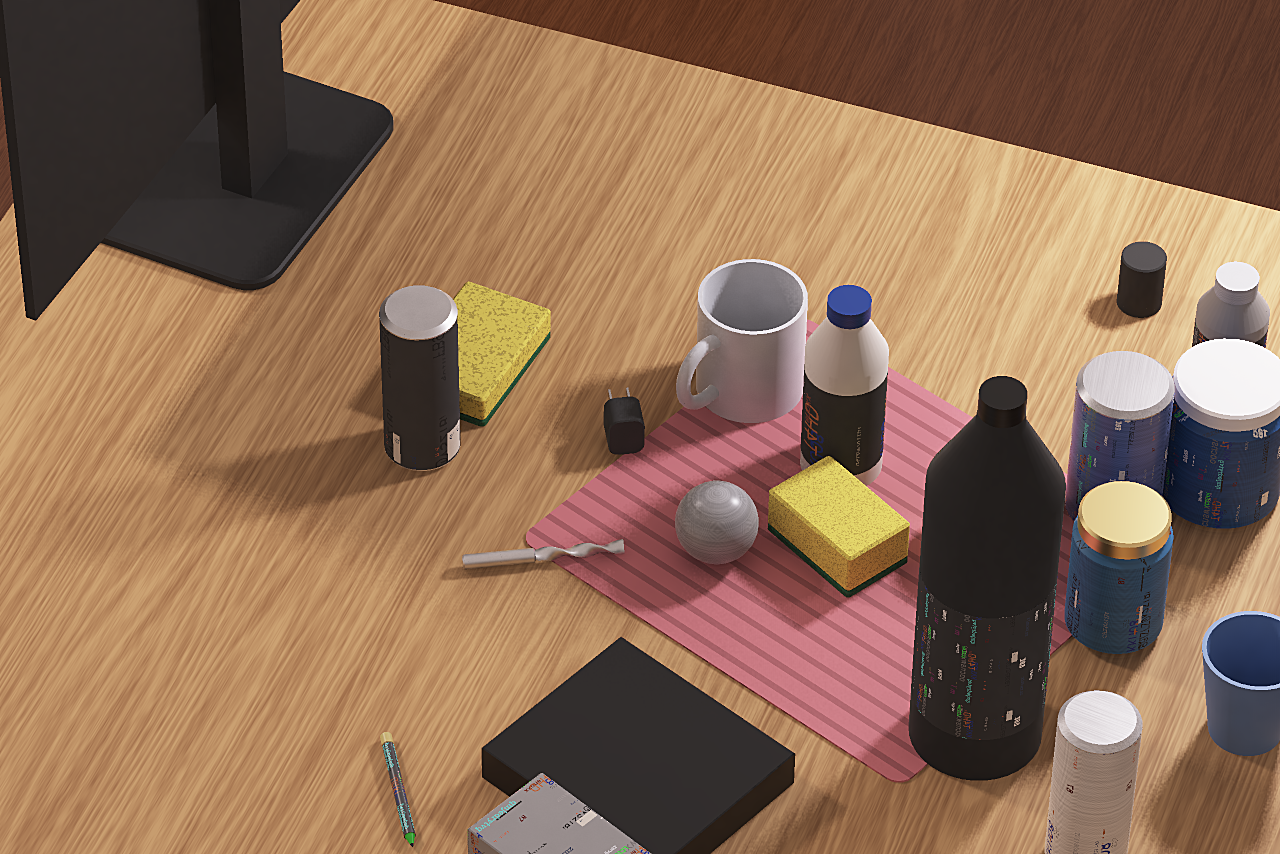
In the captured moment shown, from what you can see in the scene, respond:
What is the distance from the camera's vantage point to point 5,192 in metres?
5.08

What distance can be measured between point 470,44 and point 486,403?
0.41 metres

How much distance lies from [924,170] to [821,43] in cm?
157.8

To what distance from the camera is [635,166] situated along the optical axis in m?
3.69

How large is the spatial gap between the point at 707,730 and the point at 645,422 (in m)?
0.32

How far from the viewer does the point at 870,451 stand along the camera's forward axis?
3.44 meters

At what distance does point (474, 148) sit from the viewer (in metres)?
3.71

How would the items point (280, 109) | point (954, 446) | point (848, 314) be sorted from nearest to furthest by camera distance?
point (954, 446), point (848, 314), point (280, 109)

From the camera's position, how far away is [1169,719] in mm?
3309

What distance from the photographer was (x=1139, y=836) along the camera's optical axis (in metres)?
3.24

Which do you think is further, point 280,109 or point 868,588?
point 280,109

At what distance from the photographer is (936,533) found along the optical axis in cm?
313.3

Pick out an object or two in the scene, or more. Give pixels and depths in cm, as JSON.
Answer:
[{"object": "pen", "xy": [398, 787], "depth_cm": 325.1}]

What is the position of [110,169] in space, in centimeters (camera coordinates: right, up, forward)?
(-36.8, 17.9, 347.4)

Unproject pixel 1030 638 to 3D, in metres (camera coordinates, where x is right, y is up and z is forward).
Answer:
(0.248, -0.135, 3.184)

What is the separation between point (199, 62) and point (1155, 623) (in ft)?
2.61

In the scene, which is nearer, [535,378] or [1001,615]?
[1001,615]

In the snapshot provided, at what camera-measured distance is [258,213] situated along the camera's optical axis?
3640 mm
